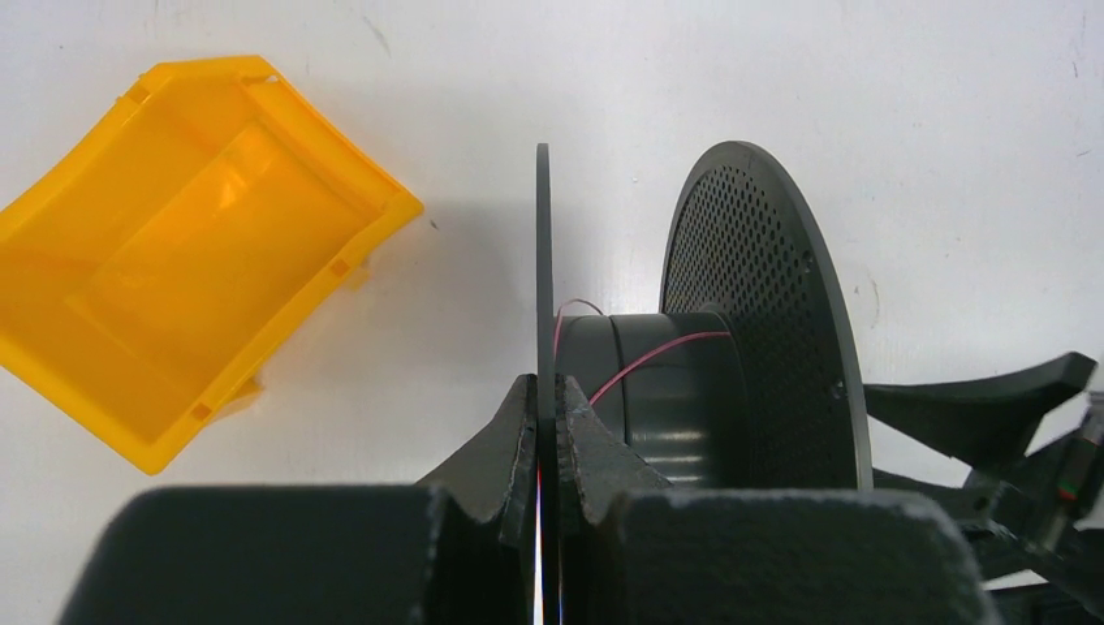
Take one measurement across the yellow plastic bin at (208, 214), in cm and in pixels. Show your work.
Actual size ≈ 17.9 cm
Opposite edges: (43, 394), (309, 104)
Size in pixels = √((309 − 43)² + (394 − 104)²) = 394 px
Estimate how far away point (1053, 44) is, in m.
0.445
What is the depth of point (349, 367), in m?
0.333
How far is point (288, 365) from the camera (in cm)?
32.7
